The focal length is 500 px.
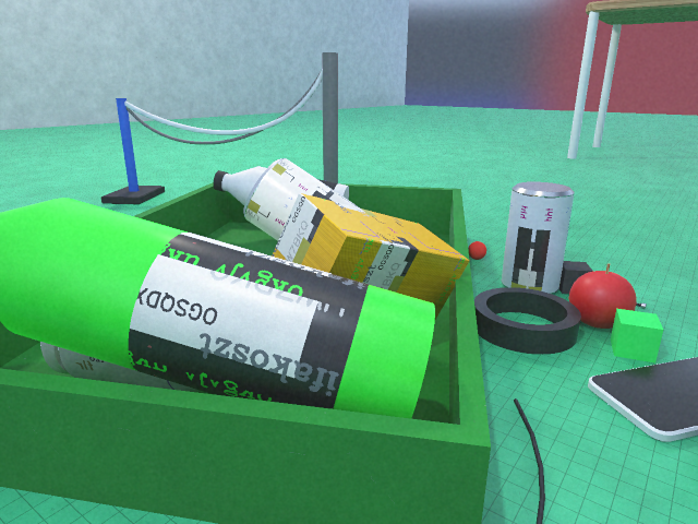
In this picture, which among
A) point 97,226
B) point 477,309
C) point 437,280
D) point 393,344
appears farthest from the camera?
point 477,309

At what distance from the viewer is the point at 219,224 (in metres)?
0.824

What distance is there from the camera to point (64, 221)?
279 mm

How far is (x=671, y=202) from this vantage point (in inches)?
40.84

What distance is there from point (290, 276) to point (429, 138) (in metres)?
2.045

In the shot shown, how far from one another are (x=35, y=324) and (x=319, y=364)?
159 millimetres

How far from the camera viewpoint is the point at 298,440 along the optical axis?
24.8 centimetres

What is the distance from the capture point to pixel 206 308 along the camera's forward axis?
261 mm

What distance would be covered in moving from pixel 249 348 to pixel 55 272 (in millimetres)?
112

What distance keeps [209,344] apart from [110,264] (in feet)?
0.227

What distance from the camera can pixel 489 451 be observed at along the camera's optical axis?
229 mm

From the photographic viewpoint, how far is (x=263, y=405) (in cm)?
25.6

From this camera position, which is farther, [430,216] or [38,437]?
[430,216]

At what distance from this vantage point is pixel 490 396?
391mm

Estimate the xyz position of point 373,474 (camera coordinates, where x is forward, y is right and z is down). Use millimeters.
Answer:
(246, 12, 105)

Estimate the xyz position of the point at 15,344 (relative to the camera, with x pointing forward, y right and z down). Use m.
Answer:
(0.436, -0.291, 0.072)

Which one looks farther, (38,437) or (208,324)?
(38,437)
